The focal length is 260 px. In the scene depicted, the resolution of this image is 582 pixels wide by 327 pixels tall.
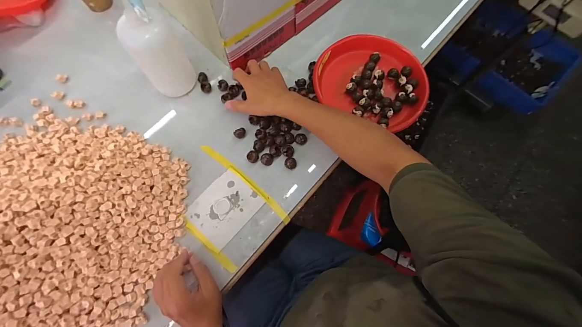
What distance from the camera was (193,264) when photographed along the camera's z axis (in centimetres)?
44.3

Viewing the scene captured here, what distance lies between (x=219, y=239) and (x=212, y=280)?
0.08 m

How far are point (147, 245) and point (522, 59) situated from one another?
1.80 meters

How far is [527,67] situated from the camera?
4.222 ft

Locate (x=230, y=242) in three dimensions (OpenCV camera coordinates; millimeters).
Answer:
(-116, 151, 503)

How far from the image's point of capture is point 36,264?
444 mm

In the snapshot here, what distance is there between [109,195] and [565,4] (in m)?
1.20

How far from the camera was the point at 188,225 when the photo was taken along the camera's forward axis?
1.670ft

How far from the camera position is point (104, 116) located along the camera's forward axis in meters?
0.58

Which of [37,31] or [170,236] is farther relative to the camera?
[37,31]

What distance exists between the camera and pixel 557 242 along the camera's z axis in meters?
1.14

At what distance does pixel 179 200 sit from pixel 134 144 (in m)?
0.15

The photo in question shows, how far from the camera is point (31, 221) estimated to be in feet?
1.47

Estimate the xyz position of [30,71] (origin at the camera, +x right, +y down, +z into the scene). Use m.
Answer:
(-0.605, -0.214, 0.611)

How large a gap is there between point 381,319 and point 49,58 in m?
0.86

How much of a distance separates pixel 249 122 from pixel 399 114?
0.33 m

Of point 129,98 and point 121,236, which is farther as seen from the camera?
point 129,98

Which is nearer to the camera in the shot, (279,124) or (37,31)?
(279,124)

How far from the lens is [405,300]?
0.29 meters

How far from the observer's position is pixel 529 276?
242mm

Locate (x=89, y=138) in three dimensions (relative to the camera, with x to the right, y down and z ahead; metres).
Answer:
(-0.417, -0.053, 0.545)

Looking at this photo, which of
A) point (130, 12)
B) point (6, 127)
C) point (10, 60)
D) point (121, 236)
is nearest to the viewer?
point (130, 12)

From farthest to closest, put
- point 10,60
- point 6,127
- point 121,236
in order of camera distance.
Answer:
point 10,60, point 6,127, point 121,236
